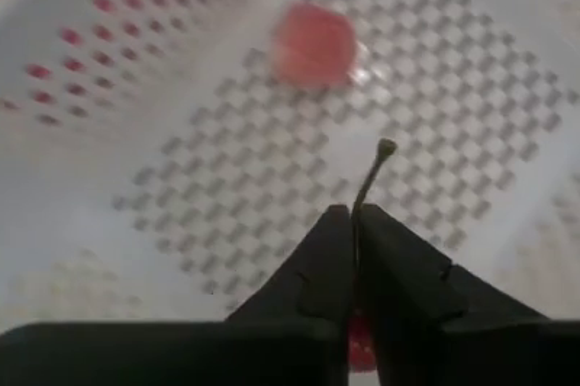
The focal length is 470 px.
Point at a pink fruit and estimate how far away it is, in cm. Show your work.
Position in the image: (316, 42)
Endpoints: (301, 88), (327, 9)
Size in pixels = sqrt((327 - 301)**2 + (88 - 9)**2) = 83 px
Actual size ~ 2.9 cm
Distance = focal length * actual size / size in pixels = 470 * 2.9 / 83 = 16.4 cm
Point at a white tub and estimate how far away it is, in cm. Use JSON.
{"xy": [524, 238], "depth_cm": 17.5}
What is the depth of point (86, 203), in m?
0.171
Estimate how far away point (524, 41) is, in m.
0.182
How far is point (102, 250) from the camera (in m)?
0.170
